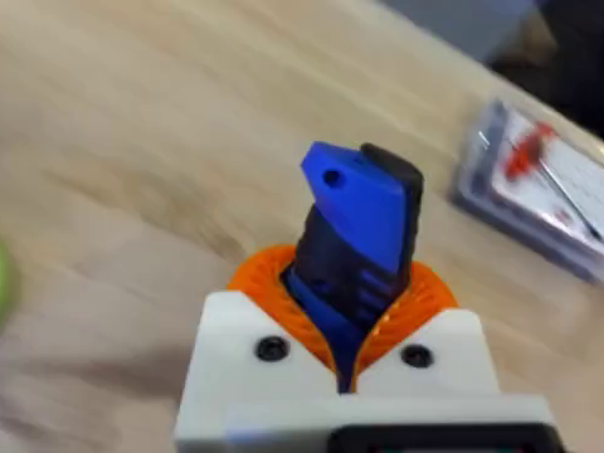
What distance separates the screwdriver at (356, 246) from the camera, in centimetres?
13.9
Looking at this photo, what's the depth of the point at (347, 101), in centimetres?
41.8
whats closer to the camera the point at (18, 318) or the point at (272, 136)
point at (18, 318)
In this photo, does the point at (351, 28) lie less than 100 cm from the point the shot was taken from?
Yes
So how far away from us is the point at (397, 208) in this picture, in centimetres?
13.2
Would you say the point at (5, 33) sits under 59 cm away from the camera?
Yes
Looking at this photo, what's the depth of the point at (81, 179), in centimetres?
32.2
So how far is the point at (5, 33) from the screwdriver at (356, 246), in centimetres?
33.7
